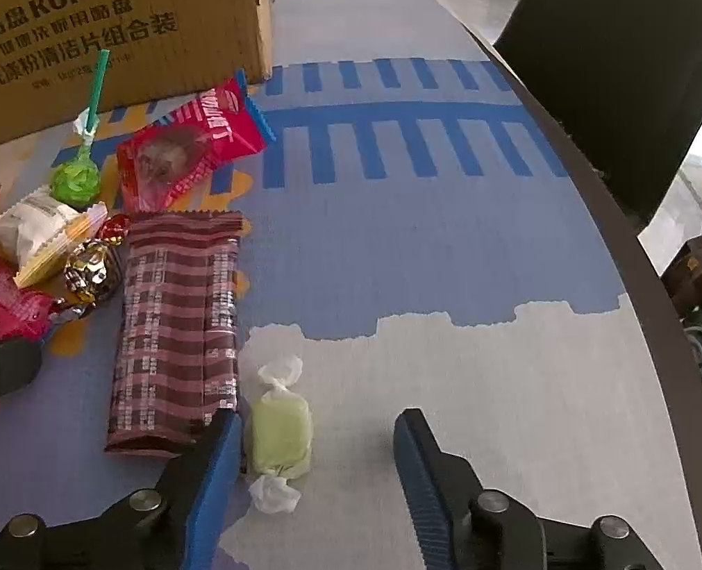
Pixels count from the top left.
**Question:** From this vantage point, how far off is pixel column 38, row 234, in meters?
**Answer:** 0.138 m

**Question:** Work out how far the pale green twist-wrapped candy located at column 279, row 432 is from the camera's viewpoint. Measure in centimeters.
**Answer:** 11.6 cm

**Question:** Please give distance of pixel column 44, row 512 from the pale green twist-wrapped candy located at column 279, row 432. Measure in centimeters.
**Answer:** 9.3 cm

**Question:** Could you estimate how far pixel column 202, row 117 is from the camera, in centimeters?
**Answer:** 16.5 cm

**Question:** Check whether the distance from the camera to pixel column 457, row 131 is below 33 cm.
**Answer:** yep

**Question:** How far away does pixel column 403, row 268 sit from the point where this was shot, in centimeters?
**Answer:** 16.1 cm

